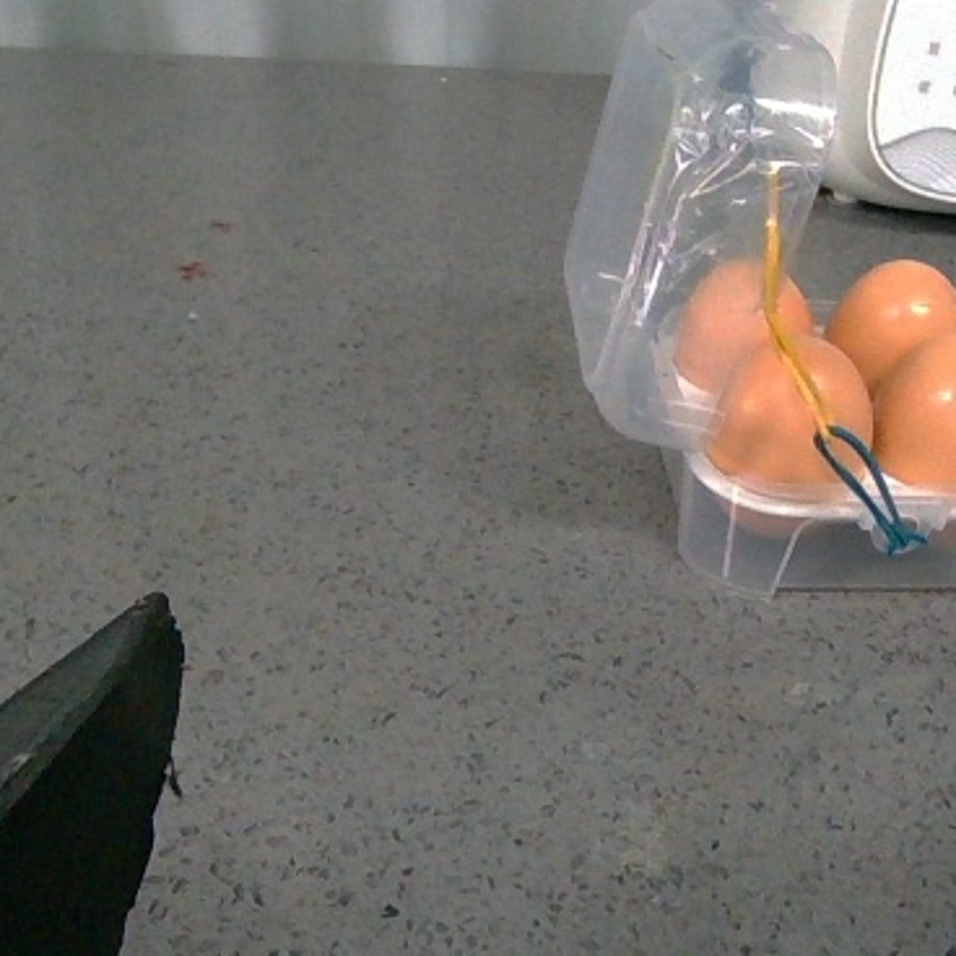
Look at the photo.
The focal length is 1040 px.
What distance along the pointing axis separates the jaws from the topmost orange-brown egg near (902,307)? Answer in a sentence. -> It's 19.0cm.
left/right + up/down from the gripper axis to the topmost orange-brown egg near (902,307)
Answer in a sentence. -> You'd move 10.2cm to the right and 5.0cm down.
